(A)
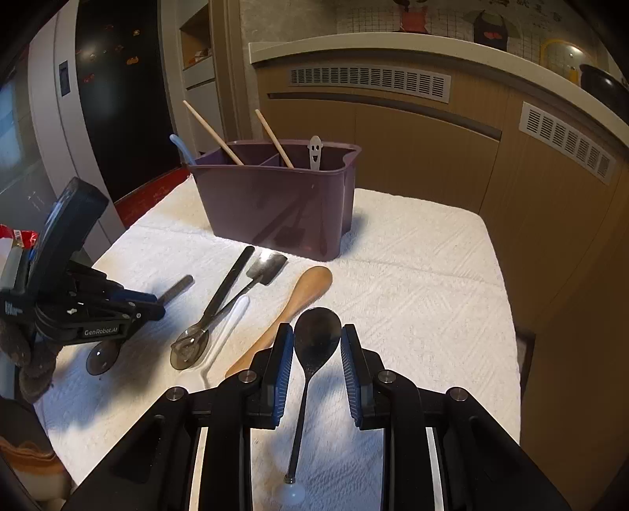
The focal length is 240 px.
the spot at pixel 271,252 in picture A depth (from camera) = 28.1 cm
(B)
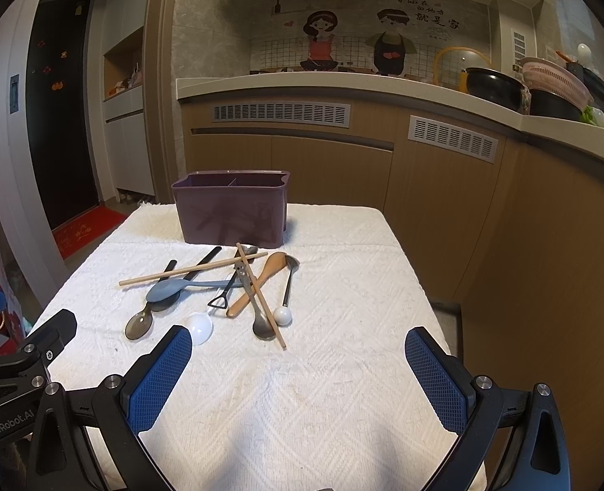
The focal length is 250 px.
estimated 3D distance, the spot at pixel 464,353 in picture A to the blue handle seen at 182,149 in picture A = 36.3 cm
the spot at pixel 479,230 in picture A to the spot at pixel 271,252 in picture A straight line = 30.3 cm
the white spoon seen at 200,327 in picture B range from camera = 26.2 cm
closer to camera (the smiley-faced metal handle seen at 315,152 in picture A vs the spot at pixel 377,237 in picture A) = the smiley-faced metal handle seen at 315,152 in picture A
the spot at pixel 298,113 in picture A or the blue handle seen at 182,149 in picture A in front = the blue handle seen at 182,149 in picture A
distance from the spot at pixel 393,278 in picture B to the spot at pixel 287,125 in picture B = 70.5 cm
